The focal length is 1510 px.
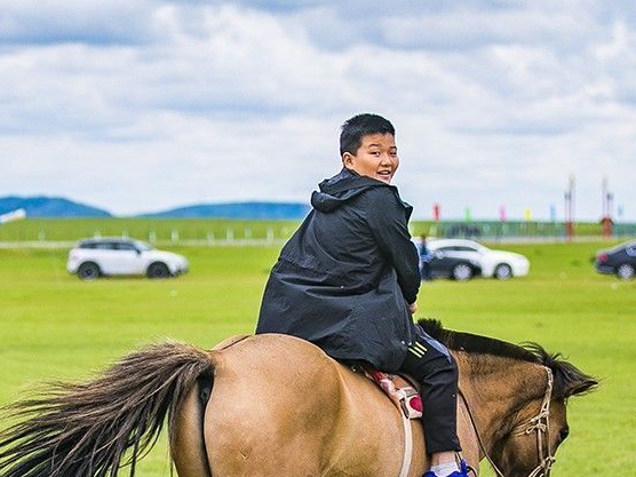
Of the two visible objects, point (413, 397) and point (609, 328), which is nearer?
point (413, 397)

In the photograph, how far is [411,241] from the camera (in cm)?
755

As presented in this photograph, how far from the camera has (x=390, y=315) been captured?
288 inches

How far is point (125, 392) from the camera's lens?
6.76 m

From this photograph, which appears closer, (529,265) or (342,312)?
(342,312)

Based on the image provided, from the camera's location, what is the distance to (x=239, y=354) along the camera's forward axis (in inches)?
272

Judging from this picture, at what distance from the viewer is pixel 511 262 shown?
2365 inches

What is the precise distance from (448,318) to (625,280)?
23043mm

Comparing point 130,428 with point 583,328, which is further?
point 583,328

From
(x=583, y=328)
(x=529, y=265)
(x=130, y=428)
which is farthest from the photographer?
(x=529, y=265)

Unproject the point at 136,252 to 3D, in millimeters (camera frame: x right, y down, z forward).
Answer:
(-7381, 564, 61190)

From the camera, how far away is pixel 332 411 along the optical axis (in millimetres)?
6959

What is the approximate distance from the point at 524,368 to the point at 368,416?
53.6 inches

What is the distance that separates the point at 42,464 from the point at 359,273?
1784 millimetres

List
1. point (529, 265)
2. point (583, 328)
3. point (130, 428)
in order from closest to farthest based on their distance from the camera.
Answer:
point (130, 428), point (583, 328), point (529, 265)

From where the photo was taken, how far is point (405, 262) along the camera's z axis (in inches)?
291

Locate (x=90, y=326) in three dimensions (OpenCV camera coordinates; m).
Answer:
(-5.09, 1.98, 33.61)

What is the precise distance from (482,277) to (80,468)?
52.8 m

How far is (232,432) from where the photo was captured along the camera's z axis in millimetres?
6651

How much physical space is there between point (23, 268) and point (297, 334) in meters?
62.2

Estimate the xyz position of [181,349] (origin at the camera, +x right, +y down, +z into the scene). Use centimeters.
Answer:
(-63, 51, 686)

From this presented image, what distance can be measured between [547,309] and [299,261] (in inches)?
1316

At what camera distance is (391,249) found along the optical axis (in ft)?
24.0
